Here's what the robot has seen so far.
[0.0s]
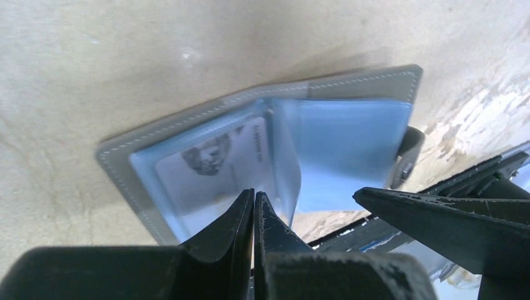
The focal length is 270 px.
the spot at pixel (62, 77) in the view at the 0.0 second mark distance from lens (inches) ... 4
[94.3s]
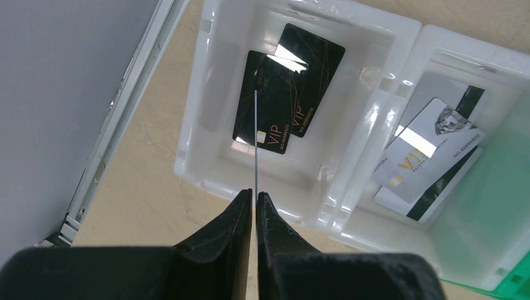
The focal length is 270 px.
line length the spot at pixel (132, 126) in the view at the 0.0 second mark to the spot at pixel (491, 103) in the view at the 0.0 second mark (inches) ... 13
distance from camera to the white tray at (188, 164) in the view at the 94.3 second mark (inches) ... 8
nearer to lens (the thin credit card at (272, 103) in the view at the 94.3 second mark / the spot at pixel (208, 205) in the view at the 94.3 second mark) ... thin credit card at (272, 103) in the view at the 94.3 second mark
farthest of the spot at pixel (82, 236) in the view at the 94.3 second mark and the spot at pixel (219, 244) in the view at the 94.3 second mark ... spot at pixel (82, 236) in the view at the 94.3 second mark
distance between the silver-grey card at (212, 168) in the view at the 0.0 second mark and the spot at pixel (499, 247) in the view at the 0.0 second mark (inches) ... 5
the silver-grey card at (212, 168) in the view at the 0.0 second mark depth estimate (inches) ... 5
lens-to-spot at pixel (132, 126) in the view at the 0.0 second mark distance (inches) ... 4
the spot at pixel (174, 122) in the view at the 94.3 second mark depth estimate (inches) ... 11
